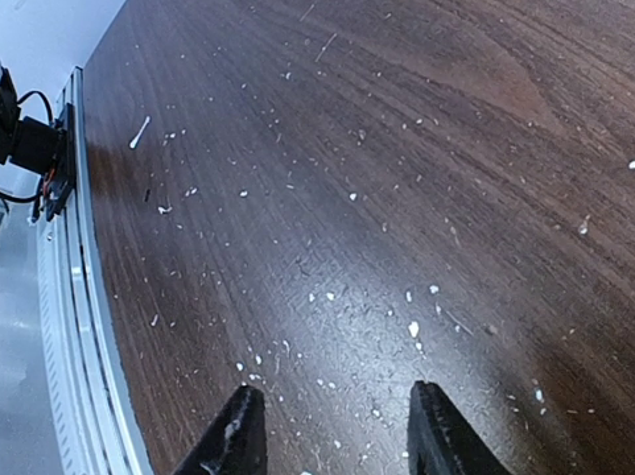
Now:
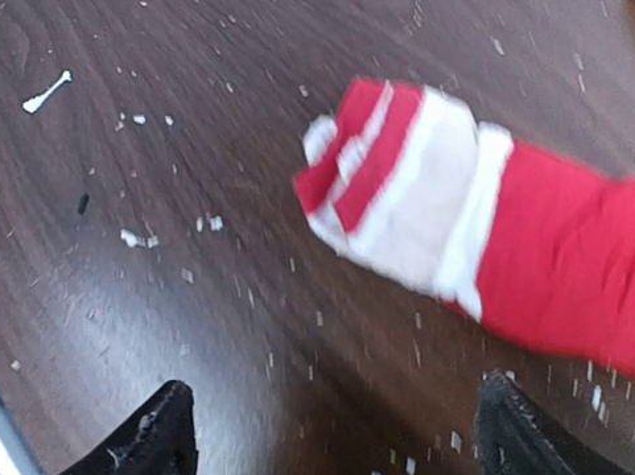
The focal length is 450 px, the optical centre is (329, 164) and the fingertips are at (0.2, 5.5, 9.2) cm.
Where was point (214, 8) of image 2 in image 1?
[212, 44]
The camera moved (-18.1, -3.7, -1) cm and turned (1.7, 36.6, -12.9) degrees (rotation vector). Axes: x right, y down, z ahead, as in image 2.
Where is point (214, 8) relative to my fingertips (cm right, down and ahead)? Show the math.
Same point in image 1: (212, 44)
Lens distortion: significant, but it mostly cancels in the depth
Without the rotation = (212, 44) rotated by (-1.7, -36.6, 12.9) degrees = (-166, -74)
Disparity in x = -166 − 214 = -380 px
Pixels from centre = -166 − 329 = -495 px
Depth = (focal length × move right − pixels from centre × move ahead) / disparity = (450 × (-18.1) − (-495) × (-1)) / (-380) = (-8145 − 495) / (-380) = -8640 / (-380) = 22.7 cm
Right of the camera ≈ -6.2 cm
Down from the camera ≈ -8.4 cm
Offset = (right, down, depth) − fingertips = (-6.2, -8.4, 22.7) − (0.2, 5.5, 9.2) = (-6.4, -13.9, 13.5) cm
Would the fingertips close on that exact spot? no
